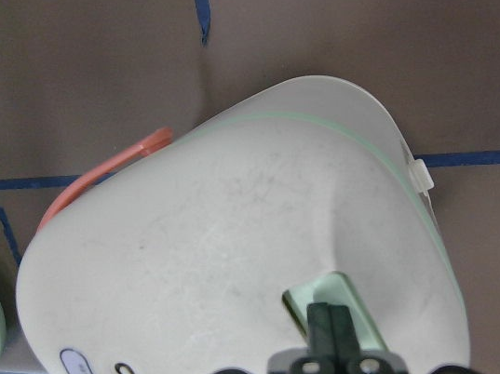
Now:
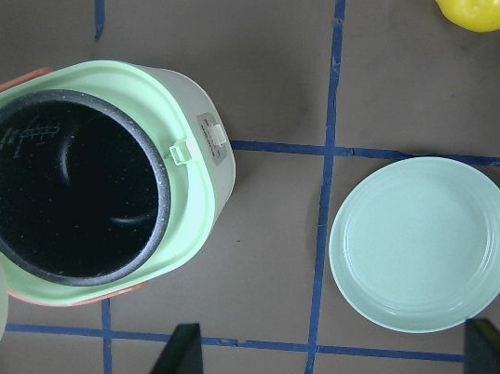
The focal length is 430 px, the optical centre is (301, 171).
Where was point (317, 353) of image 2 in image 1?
out of view
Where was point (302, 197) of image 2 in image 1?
out of view
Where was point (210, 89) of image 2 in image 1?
[374, 87]
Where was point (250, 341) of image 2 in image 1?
out of view
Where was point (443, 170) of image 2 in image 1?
out of view
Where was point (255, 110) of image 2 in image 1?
[446, 107]
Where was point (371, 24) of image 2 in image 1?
out of view
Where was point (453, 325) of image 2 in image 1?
out of view
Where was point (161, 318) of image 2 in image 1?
out of view
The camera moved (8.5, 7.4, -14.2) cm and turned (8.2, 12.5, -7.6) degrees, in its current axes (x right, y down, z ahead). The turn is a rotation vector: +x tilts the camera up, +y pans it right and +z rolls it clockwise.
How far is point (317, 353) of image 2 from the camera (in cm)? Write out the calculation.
In image 1: out of view, so can't triangulate
Depth ~ 52.1 cm
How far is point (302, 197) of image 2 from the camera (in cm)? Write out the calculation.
In image 1: out of view, so can't triangulate
Depth ~ 48.0 cm
